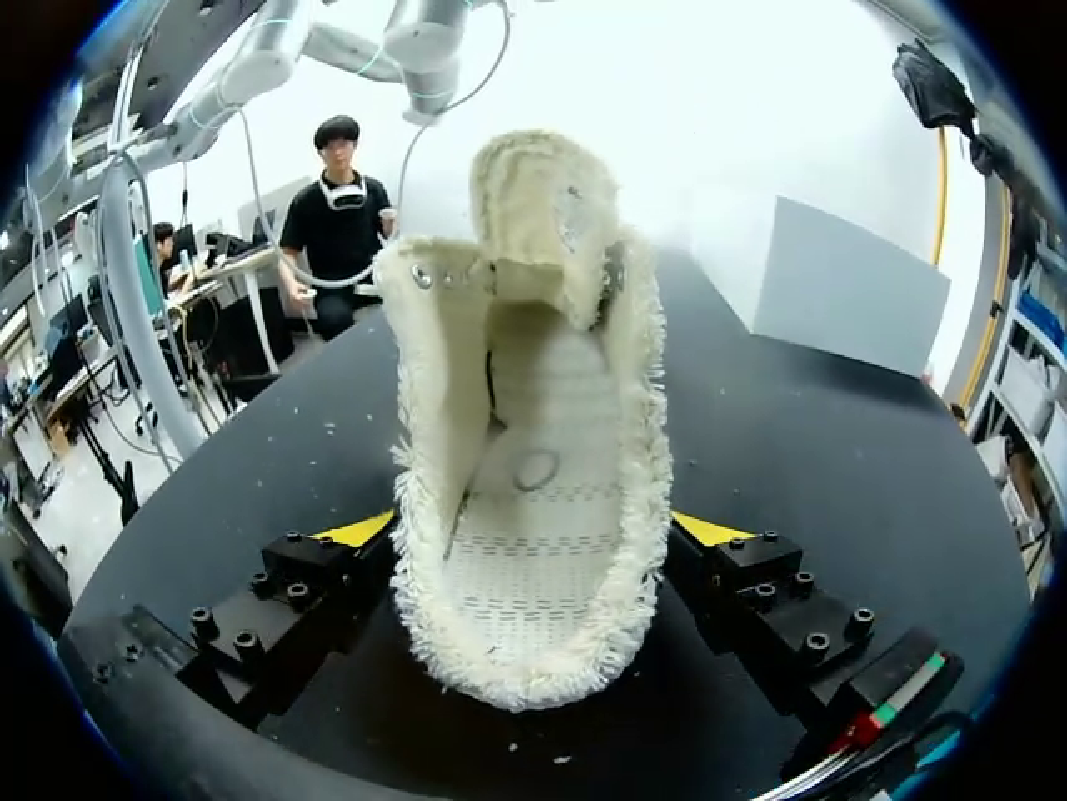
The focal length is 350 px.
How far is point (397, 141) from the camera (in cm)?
130.8
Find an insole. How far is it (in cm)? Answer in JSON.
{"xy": [536, 538], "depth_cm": 11.7}
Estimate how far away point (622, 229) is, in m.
0.11
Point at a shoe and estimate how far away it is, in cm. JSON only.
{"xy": [536, 458], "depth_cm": 15.1}
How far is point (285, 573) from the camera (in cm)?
6.2
